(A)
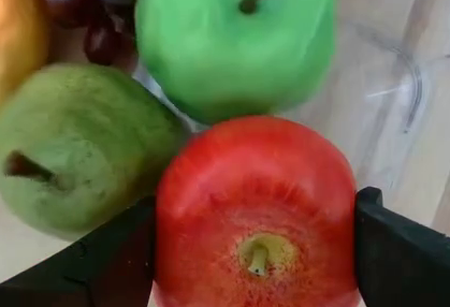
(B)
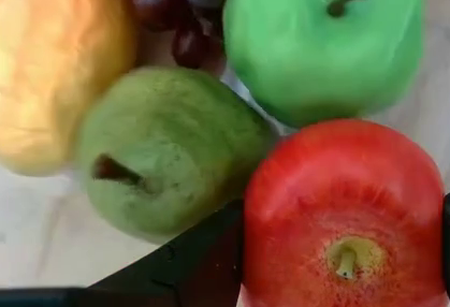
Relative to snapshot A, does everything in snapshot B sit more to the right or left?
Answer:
Right
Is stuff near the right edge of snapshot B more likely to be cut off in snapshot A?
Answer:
No
